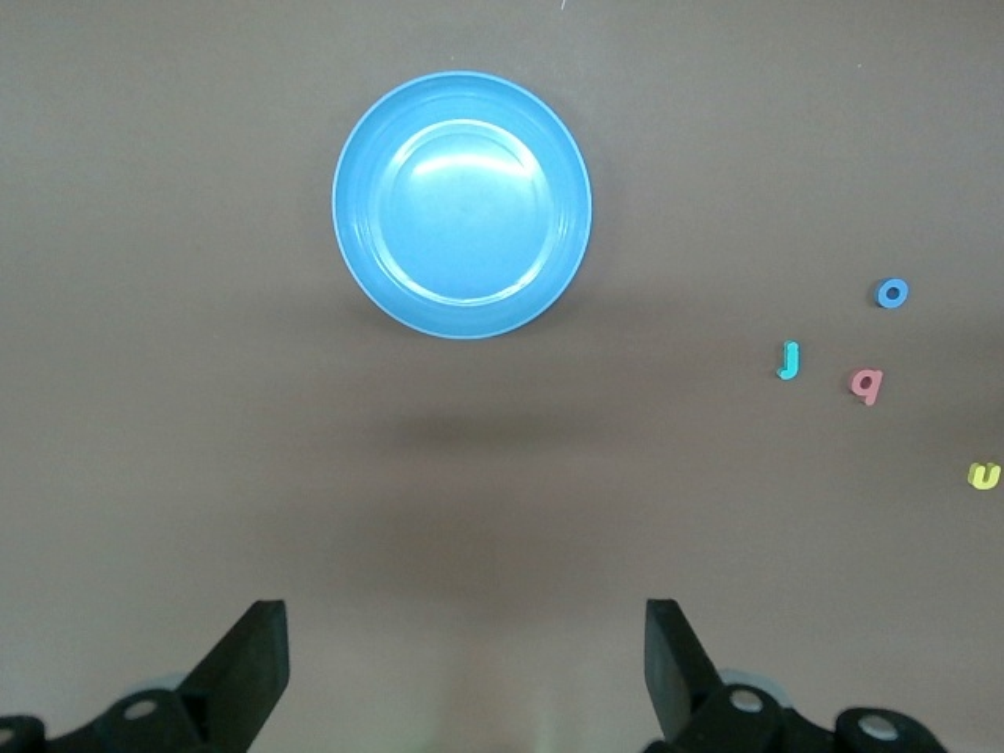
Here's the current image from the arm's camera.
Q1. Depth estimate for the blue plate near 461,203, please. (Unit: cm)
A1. 48.2

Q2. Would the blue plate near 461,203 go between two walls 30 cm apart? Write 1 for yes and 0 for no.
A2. 1

